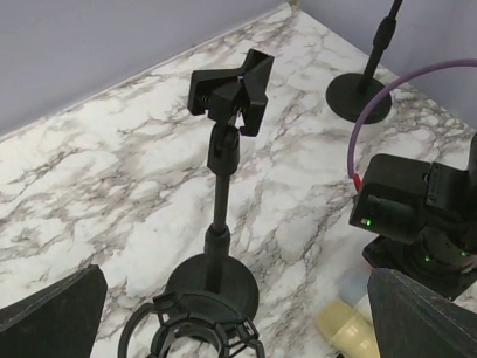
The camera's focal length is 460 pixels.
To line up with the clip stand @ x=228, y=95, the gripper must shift left.
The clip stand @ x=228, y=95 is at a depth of 27.8 cm.
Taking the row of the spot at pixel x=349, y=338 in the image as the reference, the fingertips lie above it.
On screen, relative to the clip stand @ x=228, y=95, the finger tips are lower.
